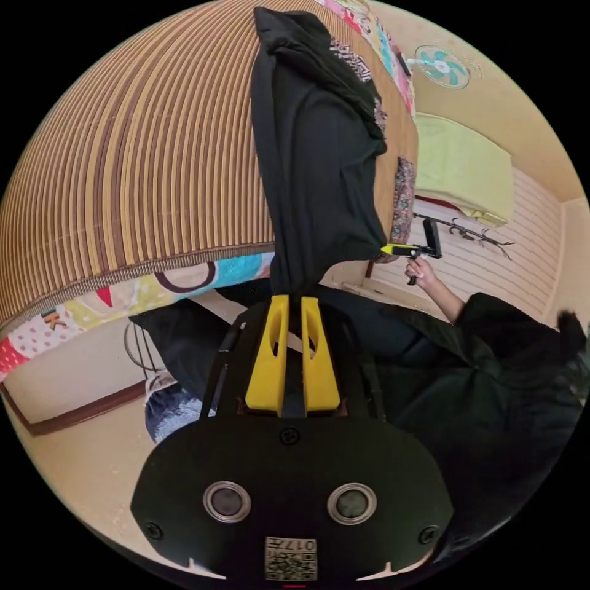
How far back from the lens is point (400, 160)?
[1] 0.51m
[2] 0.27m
[1]
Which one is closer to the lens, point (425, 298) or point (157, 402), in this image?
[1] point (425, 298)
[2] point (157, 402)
[2]
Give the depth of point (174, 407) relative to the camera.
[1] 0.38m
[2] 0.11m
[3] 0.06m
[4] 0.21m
[1]
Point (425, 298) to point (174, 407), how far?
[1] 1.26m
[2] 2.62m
[2]
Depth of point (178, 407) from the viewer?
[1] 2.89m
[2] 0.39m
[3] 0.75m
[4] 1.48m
[2]
